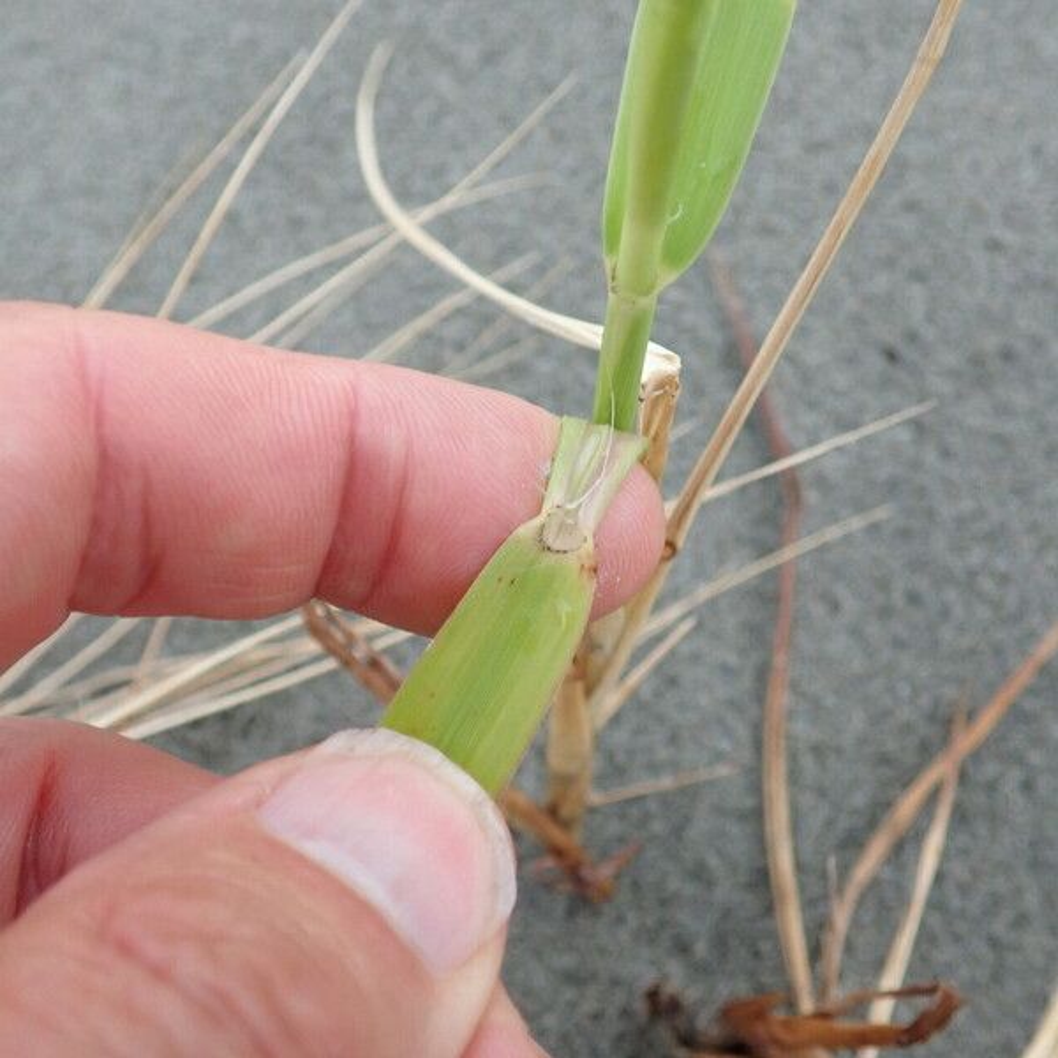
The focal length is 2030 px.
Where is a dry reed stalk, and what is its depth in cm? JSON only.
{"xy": [778, 672], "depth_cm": 29.9}
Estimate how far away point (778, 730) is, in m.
0.297
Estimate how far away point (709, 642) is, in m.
0.313
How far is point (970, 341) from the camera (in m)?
0.331
